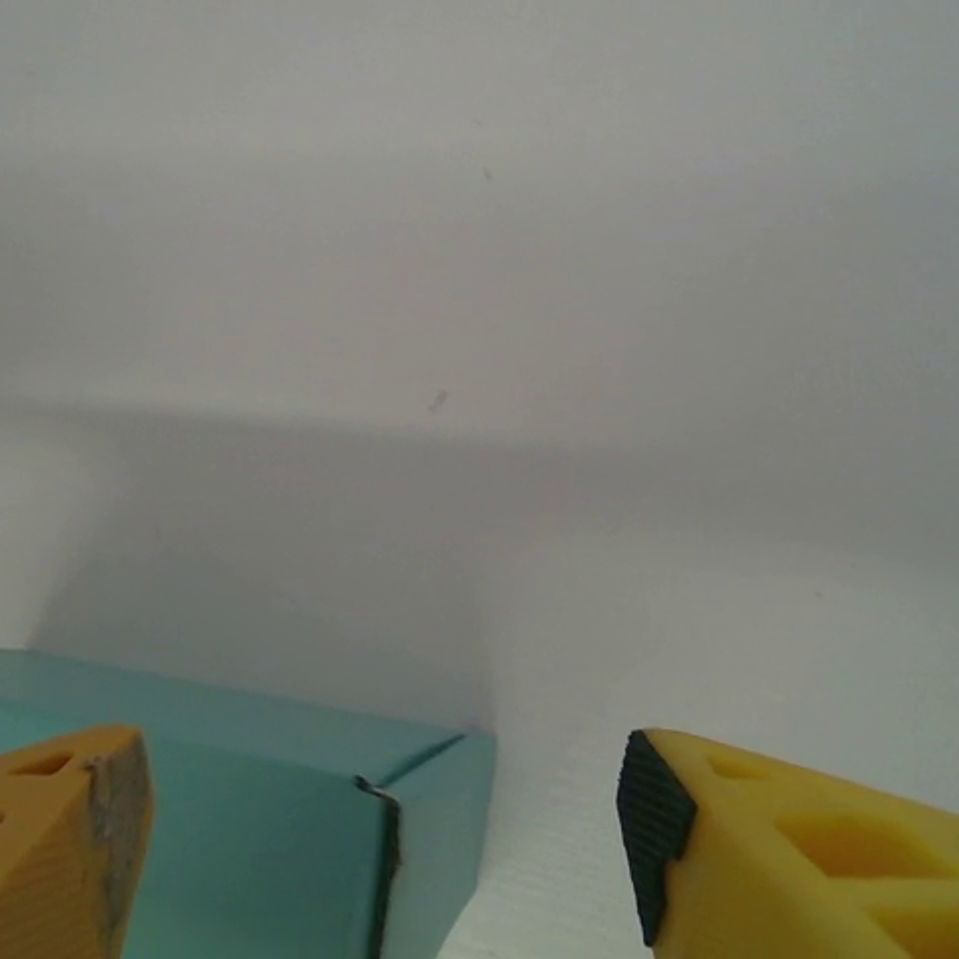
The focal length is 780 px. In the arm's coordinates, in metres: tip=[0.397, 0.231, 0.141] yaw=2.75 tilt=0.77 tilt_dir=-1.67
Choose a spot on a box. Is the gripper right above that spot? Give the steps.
Box: pixel (320, 830)
Spot straight below the gripper: (513, 732)
Offset right in the image ≈ -0.017 m
Offset up in the image ≈ -0.010 m
Image right, in the arm's axes = (cos(yaw), sin(yaw)) = (cos(2.75), sin(2.75)) = (-0.924, 0.382)
Image up, in the arm's axes = (-sin(yaw), cos(yaw)) = (-0.382, -0.924)
Move = offset right × image right + offset up × image up = -0.017 × (-0.924, 0.382) + (-0.010) × (-0.382, -0.924) = (0.020, 0.003) m
Goal = tip + move = (0.397, 0.231) + (0.020, 0.003) = (0.417, 0.234) m
Distance to move = √(0.020² + 0.003²) = 0.02022 m
Lined up (within 0.02 m)? 0.02022 ≥ 0.02, so no
